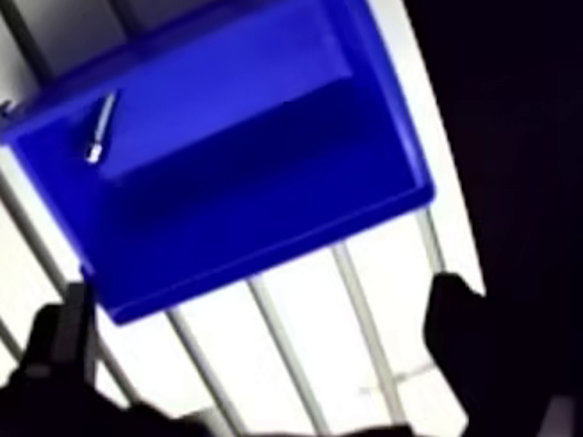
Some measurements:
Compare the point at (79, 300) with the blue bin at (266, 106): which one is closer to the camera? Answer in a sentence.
Between the point at (79, 300) and the blue bin at (266, 106), the lens is nearest to the point at (79, 300).
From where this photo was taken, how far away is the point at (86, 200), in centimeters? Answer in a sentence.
Measured from the camera, the point at (86, 200) is 32.3 centimeters away.
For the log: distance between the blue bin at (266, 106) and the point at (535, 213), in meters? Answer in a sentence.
From the blue bin at (266, 106) to the point at (535, 213) it is 1.280 meters.
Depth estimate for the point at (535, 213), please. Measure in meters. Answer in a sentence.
In this image, the depth of the point at (535, 213) is roughly 1.476 meters.
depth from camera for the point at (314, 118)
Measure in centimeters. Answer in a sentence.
The camera sees the point at (314, 118) at a depth of 33.3 centimeters.
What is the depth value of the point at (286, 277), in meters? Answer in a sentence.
Along the camera's viewing axis, the point at (286, 277) is 0.378 meters out.
